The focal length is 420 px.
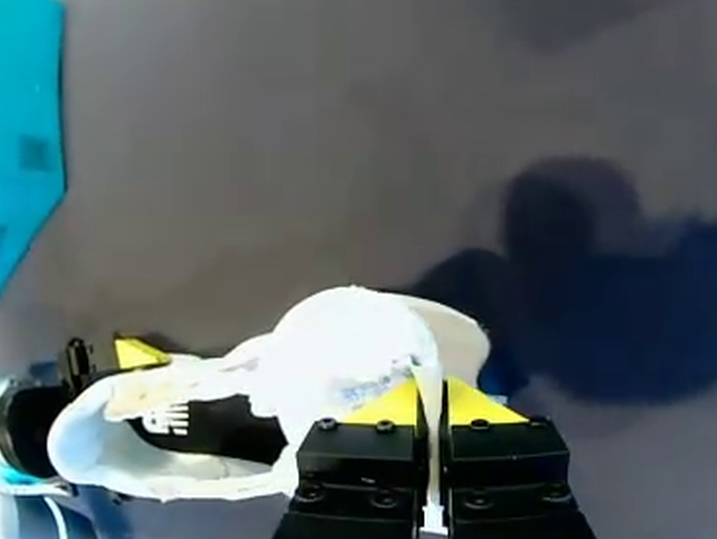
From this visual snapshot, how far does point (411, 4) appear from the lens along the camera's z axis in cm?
21.3

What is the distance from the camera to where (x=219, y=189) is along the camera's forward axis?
268 millimetres

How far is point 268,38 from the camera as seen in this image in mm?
249

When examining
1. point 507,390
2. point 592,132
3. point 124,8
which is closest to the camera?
point 592,132

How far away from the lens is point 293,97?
244mm

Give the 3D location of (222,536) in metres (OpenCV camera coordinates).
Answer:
(-0.134, 0.241, 0.306)

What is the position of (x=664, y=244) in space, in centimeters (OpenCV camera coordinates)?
(15.9, -0.9, 17.3)

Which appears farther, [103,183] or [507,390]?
[103,183]

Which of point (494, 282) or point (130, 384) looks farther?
point (130, 384)

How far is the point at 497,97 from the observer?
0.20m

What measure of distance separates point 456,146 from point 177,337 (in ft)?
0.79

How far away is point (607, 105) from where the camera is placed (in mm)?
178

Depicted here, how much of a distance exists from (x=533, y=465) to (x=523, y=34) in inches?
8.51

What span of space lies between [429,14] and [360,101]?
0.223 feet

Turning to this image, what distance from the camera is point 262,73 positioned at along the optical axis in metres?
0.25

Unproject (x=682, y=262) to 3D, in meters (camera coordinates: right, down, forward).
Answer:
(0.169, 0.001, 0.170)

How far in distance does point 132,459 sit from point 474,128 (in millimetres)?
320

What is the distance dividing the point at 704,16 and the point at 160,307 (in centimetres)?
42.9

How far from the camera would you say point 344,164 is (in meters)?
0.23

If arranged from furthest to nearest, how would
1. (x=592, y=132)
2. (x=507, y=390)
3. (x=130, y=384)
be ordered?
(x=130, y=384)
(x=507, y=390)
(x=592, y=132)

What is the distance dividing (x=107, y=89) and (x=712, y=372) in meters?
0.52

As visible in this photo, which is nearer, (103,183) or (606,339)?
(606,339)

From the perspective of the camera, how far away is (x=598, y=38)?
0.575 feet
